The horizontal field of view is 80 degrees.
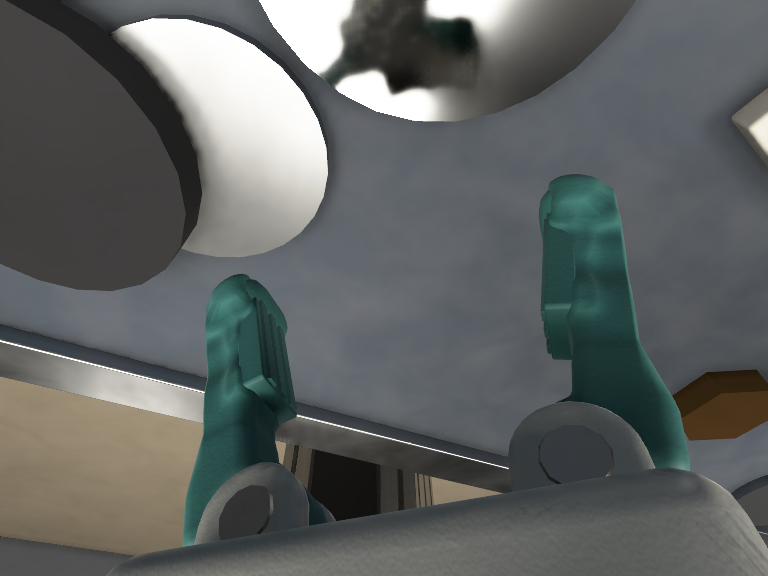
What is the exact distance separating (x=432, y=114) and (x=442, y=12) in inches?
1.45

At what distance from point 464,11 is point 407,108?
0.040m

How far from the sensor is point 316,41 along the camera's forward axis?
0.562ft

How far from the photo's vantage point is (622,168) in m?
0.217

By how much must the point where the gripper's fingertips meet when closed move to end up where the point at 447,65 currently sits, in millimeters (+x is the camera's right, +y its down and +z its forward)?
(21, -79, 55)

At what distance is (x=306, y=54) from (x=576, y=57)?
104mm

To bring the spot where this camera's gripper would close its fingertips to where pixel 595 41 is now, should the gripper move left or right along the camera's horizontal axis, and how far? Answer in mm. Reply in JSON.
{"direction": "right", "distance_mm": 76}

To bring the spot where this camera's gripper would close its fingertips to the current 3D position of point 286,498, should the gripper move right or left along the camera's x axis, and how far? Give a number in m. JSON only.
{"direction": "left", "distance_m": 0.019}

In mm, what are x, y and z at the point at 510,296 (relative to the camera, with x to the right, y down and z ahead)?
(75, 5, 270)

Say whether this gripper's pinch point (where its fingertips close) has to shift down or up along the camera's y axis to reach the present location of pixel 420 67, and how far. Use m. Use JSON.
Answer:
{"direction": "up", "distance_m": 0.078}

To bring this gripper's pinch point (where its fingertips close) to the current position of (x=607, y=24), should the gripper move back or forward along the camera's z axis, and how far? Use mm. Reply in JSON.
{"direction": "forward", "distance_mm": 46}

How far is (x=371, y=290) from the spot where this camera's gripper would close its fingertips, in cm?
14.4

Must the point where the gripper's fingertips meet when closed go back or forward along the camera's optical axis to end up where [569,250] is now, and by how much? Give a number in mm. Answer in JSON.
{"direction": "back", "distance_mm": 31}

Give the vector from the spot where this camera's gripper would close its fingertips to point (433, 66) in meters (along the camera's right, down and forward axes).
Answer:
(0.015, -0.079, 0.055)

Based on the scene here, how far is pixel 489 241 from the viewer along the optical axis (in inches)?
9.61

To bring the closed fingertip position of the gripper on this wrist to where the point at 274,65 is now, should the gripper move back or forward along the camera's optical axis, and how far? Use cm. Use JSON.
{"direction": "forward", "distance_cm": 5.6}

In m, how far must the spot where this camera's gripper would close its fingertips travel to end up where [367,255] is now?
0.127

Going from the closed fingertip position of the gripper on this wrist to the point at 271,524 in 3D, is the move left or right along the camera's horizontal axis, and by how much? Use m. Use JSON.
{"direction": "left", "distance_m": 0.021}

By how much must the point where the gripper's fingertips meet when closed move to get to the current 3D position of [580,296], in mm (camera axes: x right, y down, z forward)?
(31, 9, -41)

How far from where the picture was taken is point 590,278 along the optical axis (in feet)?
0.277
